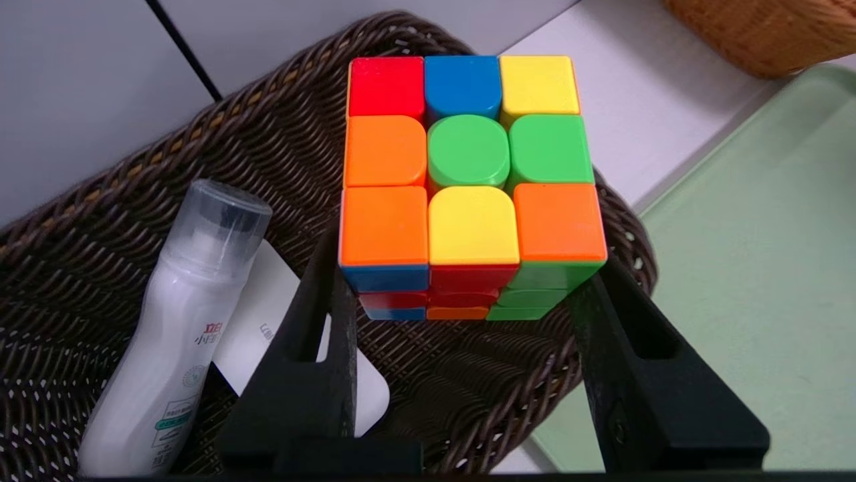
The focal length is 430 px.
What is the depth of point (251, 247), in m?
0.21
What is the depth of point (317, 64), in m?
0.22
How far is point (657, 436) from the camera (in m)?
0.07
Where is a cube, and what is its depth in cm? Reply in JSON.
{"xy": [469, 181], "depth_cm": 9.8}
